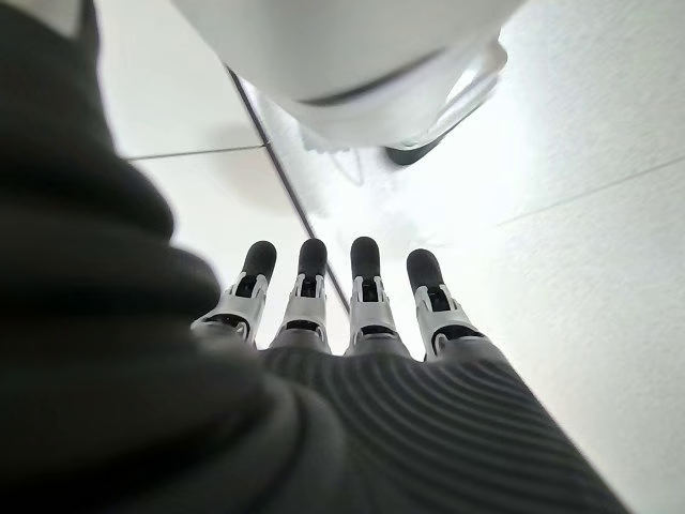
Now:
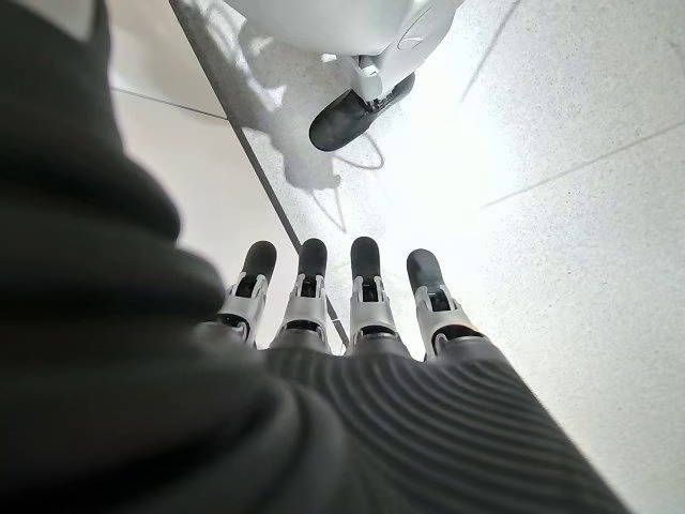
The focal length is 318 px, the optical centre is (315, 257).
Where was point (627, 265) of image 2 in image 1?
[631, 283]
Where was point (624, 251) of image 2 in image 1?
[629, 270]
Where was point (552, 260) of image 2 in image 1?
[560, 276]
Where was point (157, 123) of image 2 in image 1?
[209, 175]
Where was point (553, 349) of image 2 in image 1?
[555, 355]
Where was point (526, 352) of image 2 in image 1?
[529, 357]
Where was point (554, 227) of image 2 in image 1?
[564, 246]
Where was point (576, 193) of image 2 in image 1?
[587, 216]
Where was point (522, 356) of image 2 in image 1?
[526, 360]
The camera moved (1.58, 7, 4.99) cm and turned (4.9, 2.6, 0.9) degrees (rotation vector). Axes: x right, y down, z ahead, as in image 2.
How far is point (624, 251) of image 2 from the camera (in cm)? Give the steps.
In image 1: (629, 270)
Lens distortion: small
Without the rotation = (629, 270) rotated by (-4.9, -2.6, -0.9) degrees = (604, 292)
Parallax in y = 292 − 251 = 41 px
Pixels from centre = 292 − 257 = 35 px
Depth = (focal length × move down − pixels from centre × move ahead) / parallax = (318 × 7 − 35 × 4.99) / 41 = (2226 − 174.65) / 41 = 2051.35 / 41 = 50.0 cm
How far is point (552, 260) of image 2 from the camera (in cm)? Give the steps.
In image 1: (560, 276)
Lens distortion: small
Without the rotation = (560, 276) rotated by (-4.9, -2.6, -0.9) degrees = (540, 299)
Parallax in y = 299 − 260 = 39 px
Pixels from centre = 299 − 257 = 42 px
Depth = (focal length × move down − pixels from centre × move ahead) / parallax = (318 × 7 − 42 × 4.99) / 39 = (2226 − 209.58) / 39 = 2016.42 / 39 = 51.7 cm
